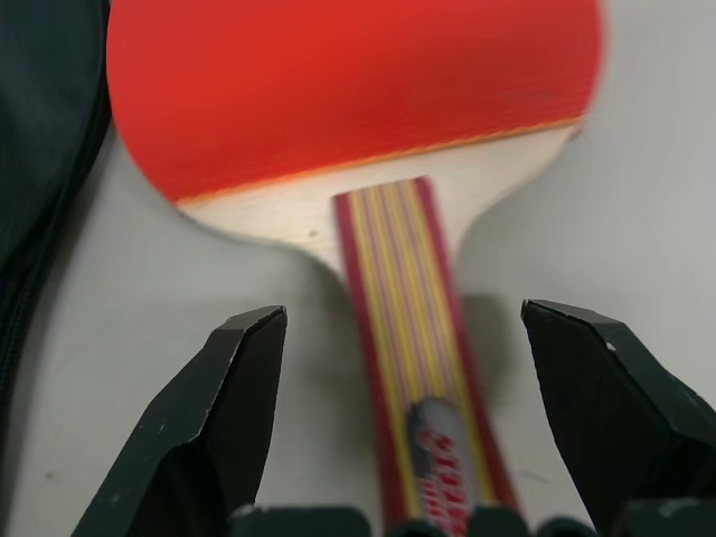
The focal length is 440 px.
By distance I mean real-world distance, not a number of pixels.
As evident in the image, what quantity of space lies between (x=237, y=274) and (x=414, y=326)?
0.175 ft

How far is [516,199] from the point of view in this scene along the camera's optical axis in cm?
12.0

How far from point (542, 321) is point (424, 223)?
36 millimetres

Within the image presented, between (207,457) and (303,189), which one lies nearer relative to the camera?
(207,457)

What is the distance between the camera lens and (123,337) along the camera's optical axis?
0.122m

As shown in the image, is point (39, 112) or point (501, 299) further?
point (39, 112)

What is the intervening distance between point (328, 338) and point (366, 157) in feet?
0.165

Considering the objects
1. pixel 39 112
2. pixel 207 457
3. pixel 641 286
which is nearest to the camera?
pixel 207 457

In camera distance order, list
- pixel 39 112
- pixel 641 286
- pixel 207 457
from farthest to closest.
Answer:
pixel 39 112, pixel 641 286, pixel 207 457

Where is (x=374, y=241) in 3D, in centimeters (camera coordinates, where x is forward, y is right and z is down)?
(11.0, 0.5, -0.7)

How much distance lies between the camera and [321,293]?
12.0 cm

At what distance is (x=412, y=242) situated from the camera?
10.9 cm

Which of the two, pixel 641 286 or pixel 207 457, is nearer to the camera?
pixel 207 457

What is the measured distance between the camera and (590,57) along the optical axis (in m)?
0.124

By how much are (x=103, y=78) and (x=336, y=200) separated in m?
0.091

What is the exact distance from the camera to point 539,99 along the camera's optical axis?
123 mm

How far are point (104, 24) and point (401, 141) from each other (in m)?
0.107

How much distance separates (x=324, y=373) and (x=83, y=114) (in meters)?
0.113

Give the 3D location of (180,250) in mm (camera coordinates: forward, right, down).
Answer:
(128, -51, -6)

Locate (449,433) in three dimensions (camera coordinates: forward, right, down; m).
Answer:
(0.091, 0.020, 0.034)

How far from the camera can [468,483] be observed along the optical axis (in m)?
0.088

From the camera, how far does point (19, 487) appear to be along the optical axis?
11.3 cm

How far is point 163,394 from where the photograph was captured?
65mm
